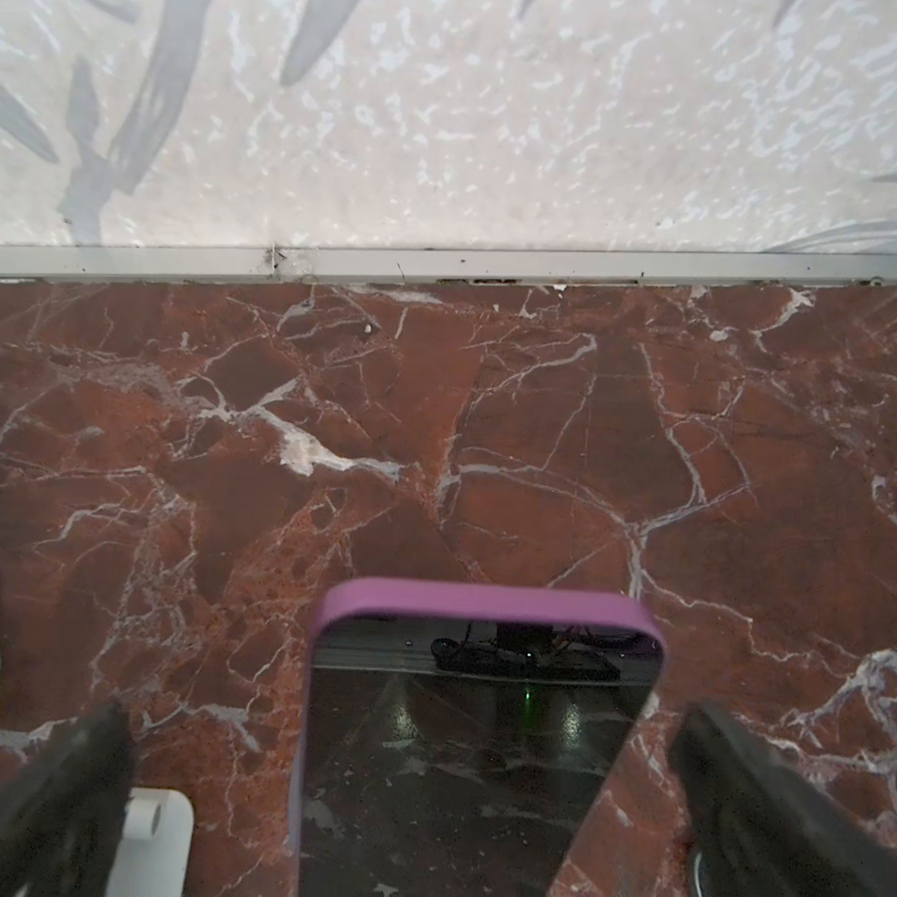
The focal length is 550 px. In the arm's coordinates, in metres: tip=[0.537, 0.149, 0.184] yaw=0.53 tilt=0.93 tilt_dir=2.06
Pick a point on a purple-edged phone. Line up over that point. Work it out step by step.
Purple-edged phone: at (475, 698)
Spot straight below the gripper: (387, 725)
Gap right in the picture ≈ 0.018 m
Gap up in the picture ≈ 0.005 m
Picture right, in the arm's axes = (cos(yaw), sin(yaw)) = (cos(0.53), sin(0.53)) = (0.863, 0.506)
Picture up, in the arm's axes = (-sin(yaw), cos(yaw)) = (-0.506, 0.863)
Move = gap right * picture right + gap up * picture up = 0.018 * (0.863, 0.506) + 0.005 * (-0.506, 0.863) = (0.013, 0.013) m
Goal = tip + move = (0.537, 0.149) + (0.013, 0.013) = (0.550, 0.162) m
Distance to move = sqrt(0.013^2 + 0.013^2) = 0.018 m
Lined up to begin with (within 0.02 m)? 0.018 < 0.02, so yes
